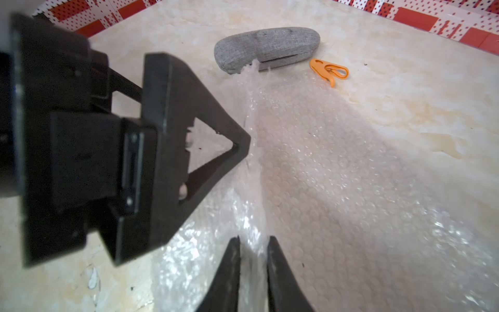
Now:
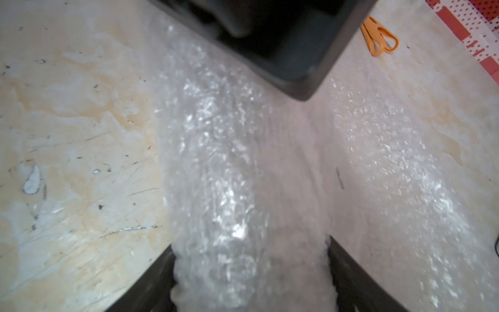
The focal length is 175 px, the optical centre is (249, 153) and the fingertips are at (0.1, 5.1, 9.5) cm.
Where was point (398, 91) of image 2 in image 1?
[363, 109]
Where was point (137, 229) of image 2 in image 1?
[155, 301]
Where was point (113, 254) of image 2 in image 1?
out of view
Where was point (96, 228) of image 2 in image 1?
[130, 306]
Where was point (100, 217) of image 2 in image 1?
[132, 296]
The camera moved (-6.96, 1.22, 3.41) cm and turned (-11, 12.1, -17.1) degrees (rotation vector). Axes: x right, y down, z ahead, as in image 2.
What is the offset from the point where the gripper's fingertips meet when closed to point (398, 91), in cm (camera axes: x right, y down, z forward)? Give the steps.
Same point in image 1: (363, 109)
Lens distortion: small
Corrected for the turn = (363, 109) rotated by (11, -12.1, 17.1) degrees = (332, 108)
Disparity in x = 332 - 398 = -66 px
Pixels from centre = 332 - 249 = 83 px
Depth = (focal length × move right - pixels from centre × move ahead) / disparity = (175 × (-6.96) - 83 × 3.41) / (-66) = (-1218 - 283.03) / (-66) = -1501.03 / (-66) = 22.7 cm
Right of the camera ≈ 19.4 cm
Down from the camera ≈ -7.6 cm
From the fingertips = (right, down, depth) - fingertips = (19.4, -7.6, 22.7) - (0.1, 5.1, 9.5) = (19.3, -12.7, 13.2) cm
Would closing now pinch that exact spot? no
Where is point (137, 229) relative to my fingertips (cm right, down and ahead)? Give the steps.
Same point in image 1: (155, 301)
Lens distortion: small
Corrected for the turn = (155, 301) rotated by (11, -12.1, 17.1) degrees = (79, 231)
Disparity in x = 79 - 137 = -58 px
Pixels from centre = 79 - 249 = -170 px
Depth = (focal length × move right - pixels from centre × move ahead) / disparity = (175 × (-6.96) - (-170) × 3.41) / (-58) = (-1218 - (-579.7)) / (-58) = -638.3 / (-58) = 11.0 cm
Right of the camera ≈ -7.1 cm
Down from the camera ≈ 4.5 cm
From the fingertips = (right, down, depth) - fingertips = (-7.1, 4.5, 11.0) - (0.1, 5.1, 9.5) = (-7.2, -0.6, 1.5) cm
Would closing now pinch that exact spot? no
